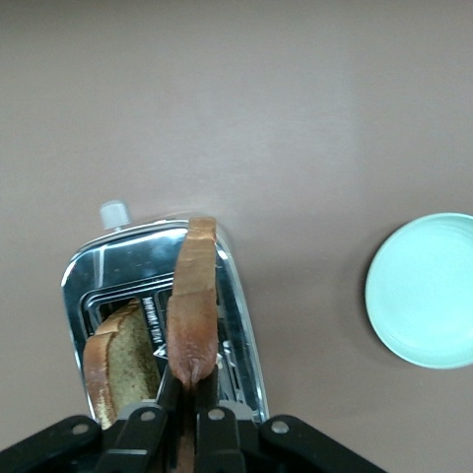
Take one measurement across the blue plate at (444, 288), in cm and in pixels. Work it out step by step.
Real size ≈ 19.9 cm
Opposite edges: (445, 214), (445, 368)
Size in pixels = 368 − 214 = 154 px
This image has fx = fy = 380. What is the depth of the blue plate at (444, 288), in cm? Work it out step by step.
Depth = focal length × real size / size in pixels = 380 × 19.9 / 154 = 49.1 cm
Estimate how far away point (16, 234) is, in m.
0.505
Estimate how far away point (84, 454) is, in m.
0.105
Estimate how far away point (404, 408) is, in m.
0.514
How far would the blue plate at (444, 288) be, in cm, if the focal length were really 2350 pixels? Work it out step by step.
Depth = focal length × real size / size in pixels = 2350 × 19.9 / 154 = 303.7 cm
